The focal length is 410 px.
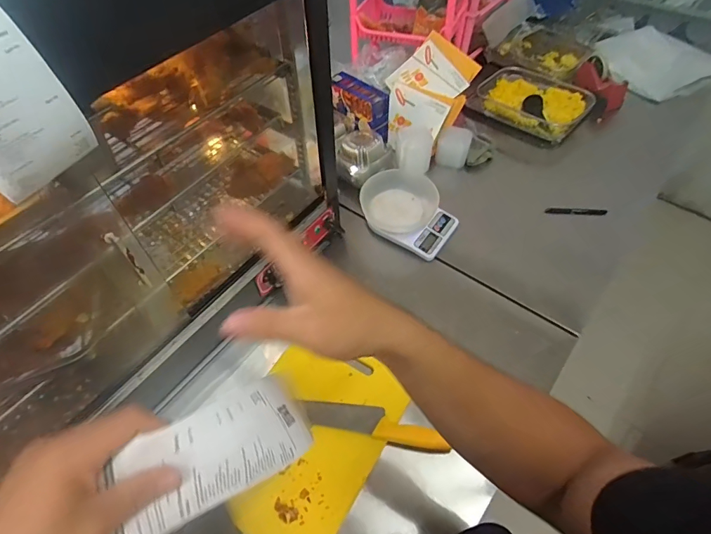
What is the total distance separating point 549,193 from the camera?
1245mm

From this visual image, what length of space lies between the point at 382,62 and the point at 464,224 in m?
0.656

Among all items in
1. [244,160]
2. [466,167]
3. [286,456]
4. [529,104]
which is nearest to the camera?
[286,456]

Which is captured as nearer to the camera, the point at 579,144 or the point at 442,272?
the point at 442,272

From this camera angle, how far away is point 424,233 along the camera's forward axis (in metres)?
0.944

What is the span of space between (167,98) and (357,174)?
48.0 cm

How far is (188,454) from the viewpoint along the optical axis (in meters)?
0.299

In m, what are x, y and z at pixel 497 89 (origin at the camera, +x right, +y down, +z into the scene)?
(0.422, -0.532, 1.265)

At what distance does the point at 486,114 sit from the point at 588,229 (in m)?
0.435

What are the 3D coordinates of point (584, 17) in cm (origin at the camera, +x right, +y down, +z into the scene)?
(75.9, -82.6, 141.8)

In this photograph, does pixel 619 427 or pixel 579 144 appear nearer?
pixel 579 144

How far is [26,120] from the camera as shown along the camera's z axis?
1.031 ft

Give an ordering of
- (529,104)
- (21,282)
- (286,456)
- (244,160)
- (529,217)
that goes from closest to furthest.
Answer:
(286,456), (21,282), (244,160), (529,104), (529,217)

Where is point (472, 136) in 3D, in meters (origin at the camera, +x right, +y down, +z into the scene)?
(0.287, -0.321, 1.040)

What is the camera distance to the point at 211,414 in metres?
0.317

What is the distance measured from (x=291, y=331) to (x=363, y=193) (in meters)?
0.648

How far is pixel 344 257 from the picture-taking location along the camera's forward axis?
101.2cm

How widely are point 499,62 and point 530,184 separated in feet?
1.328

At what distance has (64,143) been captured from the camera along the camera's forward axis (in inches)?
13.64

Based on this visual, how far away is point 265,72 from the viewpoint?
2.154 ft

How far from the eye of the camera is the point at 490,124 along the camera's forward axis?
47.74 inches

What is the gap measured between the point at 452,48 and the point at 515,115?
10.13 inches

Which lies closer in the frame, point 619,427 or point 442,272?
point 442,272
